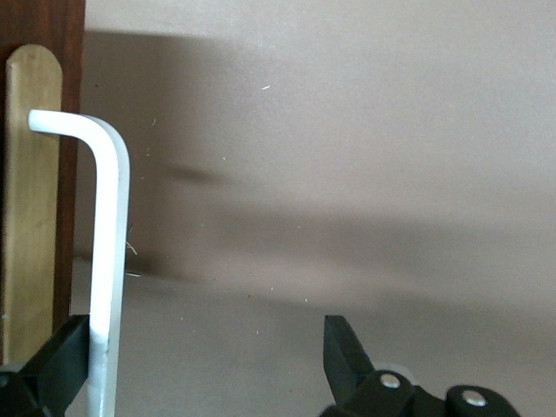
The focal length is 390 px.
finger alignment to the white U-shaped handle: Left by 3.5 centimeters, then up by 7.8 centimeters.
